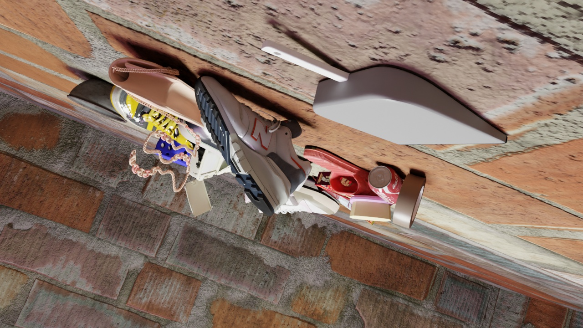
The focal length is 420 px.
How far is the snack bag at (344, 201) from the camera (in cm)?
121.8
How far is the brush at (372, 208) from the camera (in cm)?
93.5
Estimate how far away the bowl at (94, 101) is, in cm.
102.5
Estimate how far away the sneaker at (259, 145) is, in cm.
66.9
